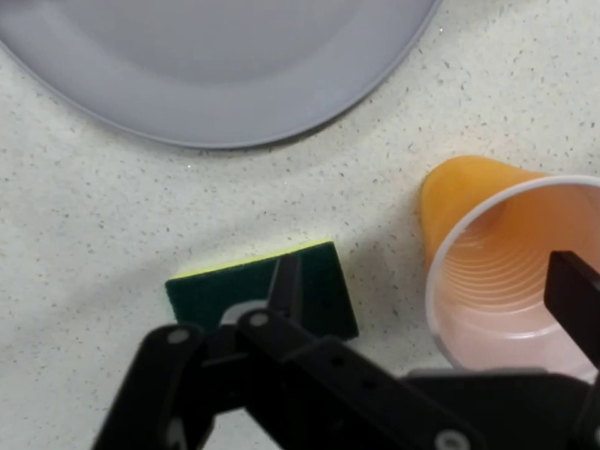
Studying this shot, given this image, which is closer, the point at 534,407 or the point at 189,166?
the point at 534,407

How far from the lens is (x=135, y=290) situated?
0.308 metres

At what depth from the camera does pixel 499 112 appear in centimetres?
25.4

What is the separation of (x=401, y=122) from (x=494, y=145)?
5.6 centimetres

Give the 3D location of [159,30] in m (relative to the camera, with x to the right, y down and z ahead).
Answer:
(-0.074, -0.104, 0.252)

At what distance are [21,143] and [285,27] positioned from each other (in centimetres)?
16.9

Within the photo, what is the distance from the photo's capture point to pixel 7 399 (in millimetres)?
343

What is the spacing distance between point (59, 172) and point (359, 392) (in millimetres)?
263

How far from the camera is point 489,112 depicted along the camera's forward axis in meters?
0.255

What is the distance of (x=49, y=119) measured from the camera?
0.906 feet

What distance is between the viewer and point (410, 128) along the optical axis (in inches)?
10.29

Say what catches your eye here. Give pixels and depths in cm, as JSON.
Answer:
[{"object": "orange cup", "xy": [496, 269], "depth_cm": 24.8}]

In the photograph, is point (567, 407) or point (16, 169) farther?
point (16, 169)

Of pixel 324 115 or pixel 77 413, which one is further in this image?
pixel 77 413

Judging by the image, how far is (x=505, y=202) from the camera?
26.2 cm

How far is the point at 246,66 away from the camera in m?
0.254

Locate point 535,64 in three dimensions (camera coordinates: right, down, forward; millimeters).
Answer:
(130, -89, 244)

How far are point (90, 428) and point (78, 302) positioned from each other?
0.103 metres
